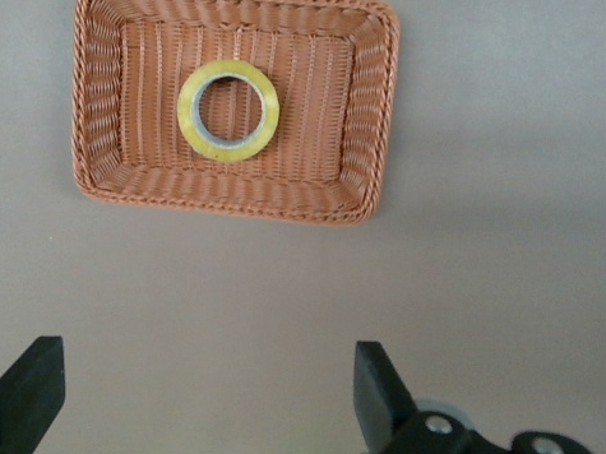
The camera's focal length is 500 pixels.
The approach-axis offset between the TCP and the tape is 40 centimeters.
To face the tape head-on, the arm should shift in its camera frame up.
